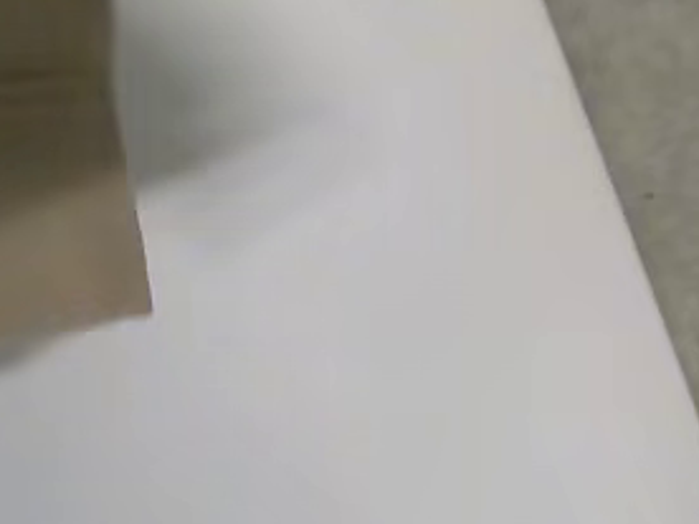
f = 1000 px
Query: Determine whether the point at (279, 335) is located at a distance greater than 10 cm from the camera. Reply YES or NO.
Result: YES.
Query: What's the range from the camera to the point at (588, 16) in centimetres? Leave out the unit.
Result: 57
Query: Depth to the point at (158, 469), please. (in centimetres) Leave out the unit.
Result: 24
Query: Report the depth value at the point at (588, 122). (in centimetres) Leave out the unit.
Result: 59
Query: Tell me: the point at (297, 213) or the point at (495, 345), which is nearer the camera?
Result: point at (297, 213)
